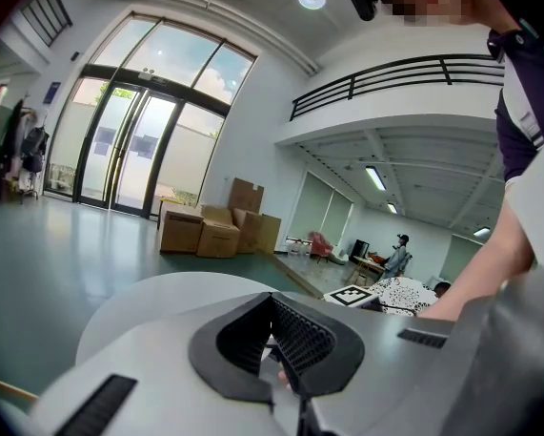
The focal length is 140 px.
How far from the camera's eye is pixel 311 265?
3.718 m

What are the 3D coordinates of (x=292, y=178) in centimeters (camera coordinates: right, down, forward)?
(50.9, -99.6, 358.3)

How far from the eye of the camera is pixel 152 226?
77.53 inches

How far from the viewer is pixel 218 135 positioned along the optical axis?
8.377 ft

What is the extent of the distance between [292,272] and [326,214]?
9.594ft

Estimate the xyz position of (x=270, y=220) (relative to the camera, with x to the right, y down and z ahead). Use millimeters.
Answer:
(-45, 68, 3438)

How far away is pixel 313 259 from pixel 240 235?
3.125 meters

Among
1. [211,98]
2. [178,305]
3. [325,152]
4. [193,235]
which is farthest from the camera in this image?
[325,152]

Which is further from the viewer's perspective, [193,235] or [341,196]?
[341,196]

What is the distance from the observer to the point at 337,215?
5262mm

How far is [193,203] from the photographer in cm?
268.0

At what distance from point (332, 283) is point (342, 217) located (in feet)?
10.871

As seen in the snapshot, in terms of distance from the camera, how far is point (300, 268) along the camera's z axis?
3277 mm

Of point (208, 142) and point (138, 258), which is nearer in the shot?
point (138, 258)

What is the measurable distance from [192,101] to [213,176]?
5.212 ft

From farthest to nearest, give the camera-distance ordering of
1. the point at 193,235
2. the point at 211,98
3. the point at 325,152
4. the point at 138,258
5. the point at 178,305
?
1. the point at 325,152
2. the point at 211,98
3. the point at 193,235
4. the point at 138,258
5. the point at 178,305

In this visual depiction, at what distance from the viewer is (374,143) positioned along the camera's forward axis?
6.061ft

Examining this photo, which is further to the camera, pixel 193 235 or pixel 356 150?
pixel 356 150

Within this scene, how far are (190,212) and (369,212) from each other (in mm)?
6702

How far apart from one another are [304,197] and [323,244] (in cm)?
162.9

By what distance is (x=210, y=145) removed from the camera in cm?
258.6

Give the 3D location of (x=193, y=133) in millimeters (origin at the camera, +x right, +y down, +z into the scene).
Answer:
(-1498, -1657, 2358)

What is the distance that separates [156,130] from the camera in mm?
1957
